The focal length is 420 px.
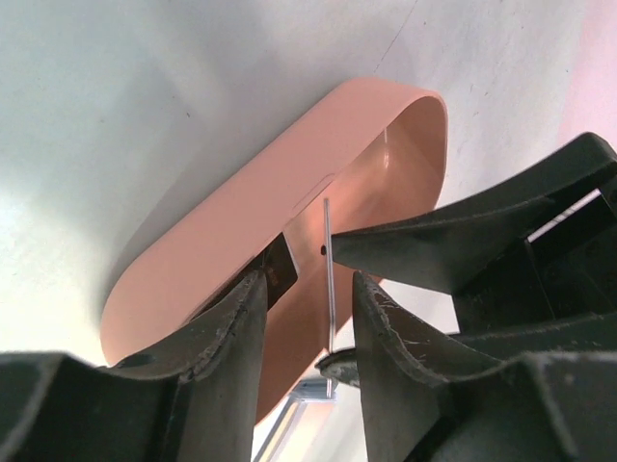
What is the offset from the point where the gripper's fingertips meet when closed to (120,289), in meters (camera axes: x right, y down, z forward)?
(-0.068, 0.003, 0.001)

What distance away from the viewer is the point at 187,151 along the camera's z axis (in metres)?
0.156

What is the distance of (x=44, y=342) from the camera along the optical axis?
146mm

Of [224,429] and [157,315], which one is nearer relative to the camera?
[224,429]

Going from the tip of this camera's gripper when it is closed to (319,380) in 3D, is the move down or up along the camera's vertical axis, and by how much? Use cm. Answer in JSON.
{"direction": "down", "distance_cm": 10.8}

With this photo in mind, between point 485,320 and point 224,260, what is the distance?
0.426 feet

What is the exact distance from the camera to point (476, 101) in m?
0.342

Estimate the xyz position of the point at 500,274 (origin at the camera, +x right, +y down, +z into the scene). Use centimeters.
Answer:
(9.2, 2.1, 19.6)

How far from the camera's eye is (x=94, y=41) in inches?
4.63

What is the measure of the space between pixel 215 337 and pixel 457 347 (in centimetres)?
5.0

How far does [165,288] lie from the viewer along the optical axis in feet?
0.461

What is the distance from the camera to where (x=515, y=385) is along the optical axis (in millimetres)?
37

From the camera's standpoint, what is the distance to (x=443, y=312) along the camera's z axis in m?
0.581

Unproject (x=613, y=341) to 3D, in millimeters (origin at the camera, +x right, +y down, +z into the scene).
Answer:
(93, 34, 124)

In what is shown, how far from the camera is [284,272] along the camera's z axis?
9.03 inches

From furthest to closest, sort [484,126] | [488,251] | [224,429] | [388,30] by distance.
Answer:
[484,126] → [388,30] → [488,251] → [224,429]

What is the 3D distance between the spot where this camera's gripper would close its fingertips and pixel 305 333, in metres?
0.086

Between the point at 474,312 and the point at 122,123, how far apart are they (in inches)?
6.86

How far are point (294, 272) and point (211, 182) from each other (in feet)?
0.279

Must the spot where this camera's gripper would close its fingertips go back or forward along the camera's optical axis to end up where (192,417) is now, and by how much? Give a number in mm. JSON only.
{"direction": "back", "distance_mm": 89}

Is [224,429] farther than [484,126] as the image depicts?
No

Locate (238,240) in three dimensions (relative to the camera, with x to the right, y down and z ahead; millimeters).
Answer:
(-24, 3, 143)

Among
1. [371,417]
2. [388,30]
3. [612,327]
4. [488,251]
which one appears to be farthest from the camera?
[388,30]

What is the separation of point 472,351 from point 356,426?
1.562 ft

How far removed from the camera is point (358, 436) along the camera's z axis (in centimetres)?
53.1

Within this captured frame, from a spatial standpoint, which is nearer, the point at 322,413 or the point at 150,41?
the point at 150,41
